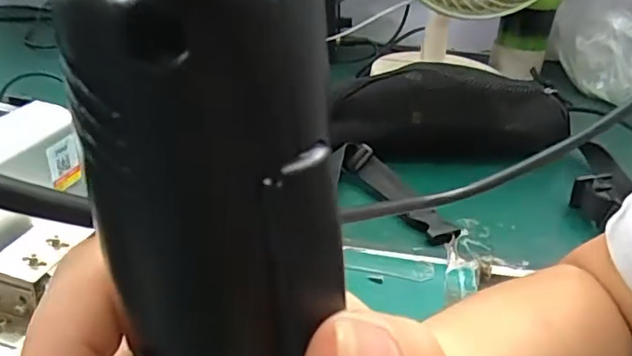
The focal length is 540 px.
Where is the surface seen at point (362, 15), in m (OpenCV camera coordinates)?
(0.087, -0.303, 1.002)

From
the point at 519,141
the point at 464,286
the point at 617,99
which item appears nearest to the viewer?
the point at 464,286

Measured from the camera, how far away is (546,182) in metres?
0.603

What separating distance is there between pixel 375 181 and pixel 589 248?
233 millimetres

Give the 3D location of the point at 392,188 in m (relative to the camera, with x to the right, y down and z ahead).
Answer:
(0.074, 0.010, 0.515)

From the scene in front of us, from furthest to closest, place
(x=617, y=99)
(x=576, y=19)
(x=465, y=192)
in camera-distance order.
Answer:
(x=576, y=19), (x=617, y=99), (x=465, y=192)

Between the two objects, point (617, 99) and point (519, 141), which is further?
point (617, 99)

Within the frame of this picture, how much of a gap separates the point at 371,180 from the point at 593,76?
1.483 ft

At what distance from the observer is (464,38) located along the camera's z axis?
2.959ft

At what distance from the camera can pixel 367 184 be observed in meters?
0.516

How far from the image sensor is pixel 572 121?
1.915 ft

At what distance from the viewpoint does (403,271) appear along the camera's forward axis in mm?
411

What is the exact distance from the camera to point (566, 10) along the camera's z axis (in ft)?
2.625

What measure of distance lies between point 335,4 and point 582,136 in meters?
0.589

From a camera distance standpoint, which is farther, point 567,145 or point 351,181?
point 351,181

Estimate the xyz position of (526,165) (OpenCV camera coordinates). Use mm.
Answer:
(114, -6, 290)

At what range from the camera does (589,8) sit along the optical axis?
0.812m

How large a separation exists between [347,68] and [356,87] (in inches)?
12.23

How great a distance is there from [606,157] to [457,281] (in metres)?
0.290

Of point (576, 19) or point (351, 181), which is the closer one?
point (351, 181)

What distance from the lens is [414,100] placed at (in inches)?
22.29

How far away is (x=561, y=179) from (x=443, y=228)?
0.224 meters

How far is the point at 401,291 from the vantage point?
1.307ft
